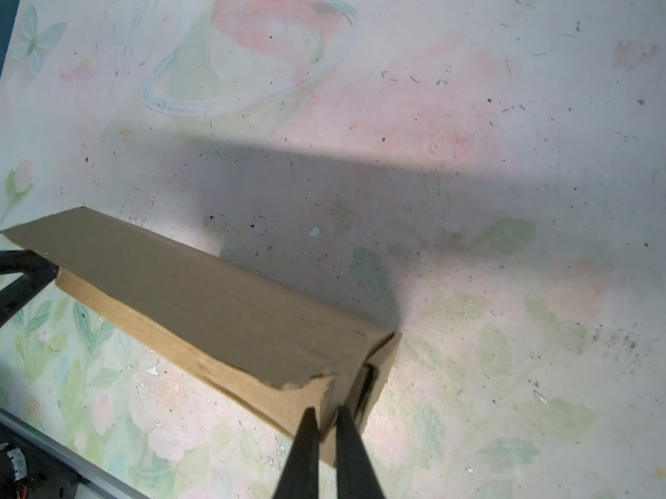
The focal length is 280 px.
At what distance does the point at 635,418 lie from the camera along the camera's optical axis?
0.209 metres

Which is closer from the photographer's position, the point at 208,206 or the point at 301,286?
the point at 301,286

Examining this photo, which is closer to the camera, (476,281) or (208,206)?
(476,281)

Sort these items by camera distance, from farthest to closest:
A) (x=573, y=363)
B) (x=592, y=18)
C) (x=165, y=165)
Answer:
1. (x=165, y=165)
2. (x=592, y=18)
3. (x=573, y=363)

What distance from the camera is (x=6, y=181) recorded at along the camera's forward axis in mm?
406

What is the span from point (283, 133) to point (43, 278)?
0.754 ft

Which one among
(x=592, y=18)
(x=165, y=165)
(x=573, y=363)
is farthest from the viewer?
(x=165, y=165)

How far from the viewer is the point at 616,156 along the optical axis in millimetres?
235

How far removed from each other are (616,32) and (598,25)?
1.5cm

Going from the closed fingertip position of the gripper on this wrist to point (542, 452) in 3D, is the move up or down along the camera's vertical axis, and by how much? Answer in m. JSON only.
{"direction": "down", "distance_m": 0.094}

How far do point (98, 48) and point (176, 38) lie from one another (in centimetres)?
13.3

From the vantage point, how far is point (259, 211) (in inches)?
11.87

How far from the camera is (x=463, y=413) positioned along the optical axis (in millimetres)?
234

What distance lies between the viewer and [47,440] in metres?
0.333

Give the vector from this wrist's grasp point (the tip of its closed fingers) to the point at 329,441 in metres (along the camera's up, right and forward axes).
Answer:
(-0.005, 0.003, -0.002)

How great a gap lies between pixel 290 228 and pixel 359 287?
0.297ft

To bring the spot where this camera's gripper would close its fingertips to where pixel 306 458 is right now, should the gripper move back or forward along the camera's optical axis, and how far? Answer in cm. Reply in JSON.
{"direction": "back", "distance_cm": 2.3}

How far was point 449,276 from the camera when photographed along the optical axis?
0.250m

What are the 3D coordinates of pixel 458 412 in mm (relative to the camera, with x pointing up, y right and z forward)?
(-128, 105, 234)

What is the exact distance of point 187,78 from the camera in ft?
1.138

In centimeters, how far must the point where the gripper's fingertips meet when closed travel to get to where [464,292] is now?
19.4

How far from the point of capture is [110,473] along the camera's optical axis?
1.002 feet

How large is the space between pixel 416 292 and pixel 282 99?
9.31 inches

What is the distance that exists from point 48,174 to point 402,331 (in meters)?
0.510

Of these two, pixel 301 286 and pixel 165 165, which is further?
pixel 165 165

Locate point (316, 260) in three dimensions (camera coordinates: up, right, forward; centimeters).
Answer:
(-1.1, -1.6, 28.0)

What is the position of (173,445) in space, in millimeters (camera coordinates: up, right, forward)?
(-200, -173, 291)
